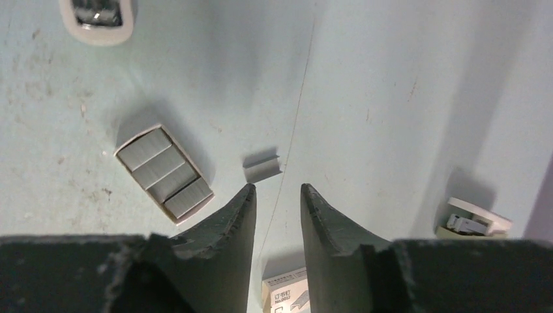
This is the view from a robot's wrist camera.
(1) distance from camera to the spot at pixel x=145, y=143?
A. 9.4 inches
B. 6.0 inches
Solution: B. 6.0 inches
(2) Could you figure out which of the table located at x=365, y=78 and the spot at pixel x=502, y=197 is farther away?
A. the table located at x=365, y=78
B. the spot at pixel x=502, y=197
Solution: B. the spot at pixel x=502, y=197
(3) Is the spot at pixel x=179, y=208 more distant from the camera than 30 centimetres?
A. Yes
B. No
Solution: B. No
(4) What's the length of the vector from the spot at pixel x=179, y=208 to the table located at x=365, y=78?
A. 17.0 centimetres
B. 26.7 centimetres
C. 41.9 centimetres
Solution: A. 17.0 centimetres
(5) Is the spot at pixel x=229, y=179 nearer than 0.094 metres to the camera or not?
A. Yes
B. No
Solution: B. No
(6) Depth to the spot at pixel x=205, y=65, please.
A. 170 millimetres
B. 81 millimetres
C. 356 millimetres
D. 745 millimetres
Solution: A. 170 millimetres
